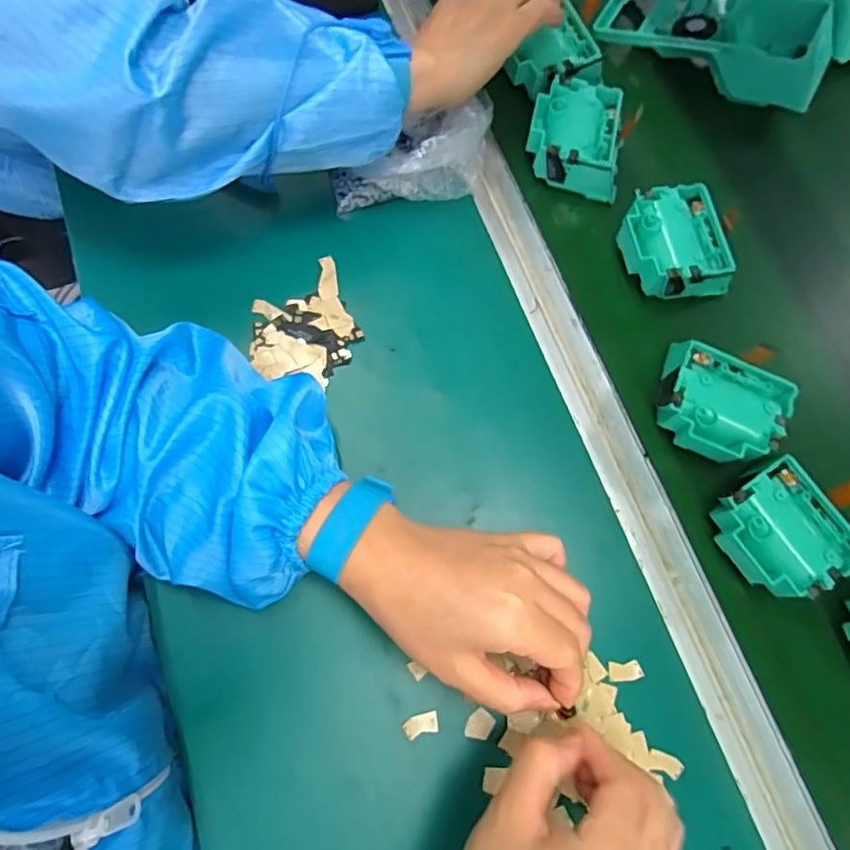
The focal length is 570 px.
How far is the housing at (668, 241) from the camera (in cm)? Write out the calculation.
Edges: (616, 242), (729, 243)
Physical size ≈ 8.3 cm
Size in pixels = √((729 − 616)² + (243 − 242)²) = 113 px
Distance = focal length × physical size / size in pixels = 570 × 8.3 / 113 = 41.9 cm
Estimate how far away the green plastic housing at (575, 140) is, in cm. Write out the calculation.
Edges: (575, 77), (576, 194)
Physical size ≈ 9.2 cm
Size in pixels = √((576 − 575)² + (194 − 77)²) = 117 px
Distance = focal length × physical size / size in pixels = 570 × 9.2 / 117 = 44.8 cm
